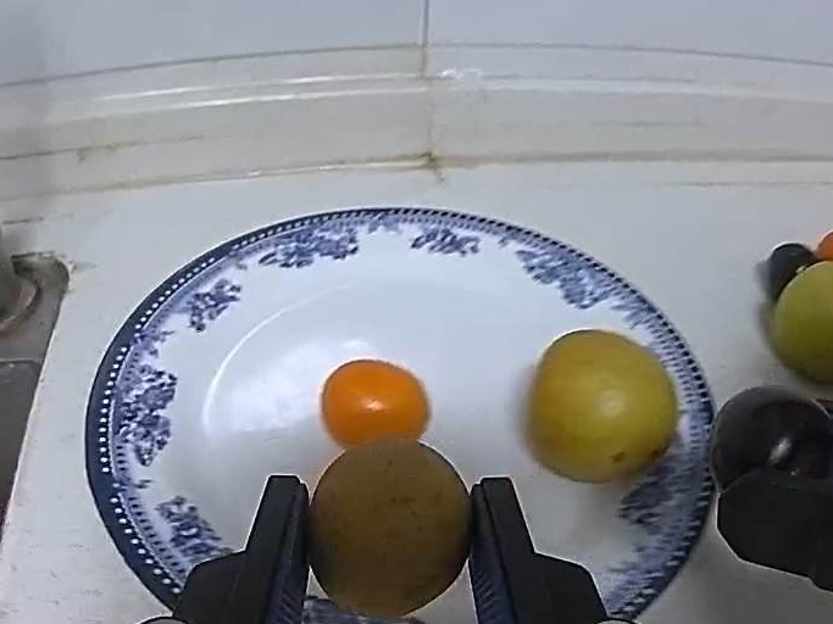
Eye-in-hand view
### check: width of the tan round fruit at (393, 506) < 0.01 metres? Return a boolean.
false

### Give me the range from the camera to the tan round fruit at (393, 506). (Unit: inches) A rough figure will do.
4 inches

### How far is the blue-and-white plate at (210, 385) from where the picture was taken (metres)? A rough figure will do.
0.27 metres

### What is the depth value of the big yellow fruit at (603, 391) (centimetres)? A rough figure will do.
22 centimetres

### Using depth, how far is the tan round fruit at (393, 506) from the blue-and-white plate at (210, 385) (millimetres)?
172 millimetres

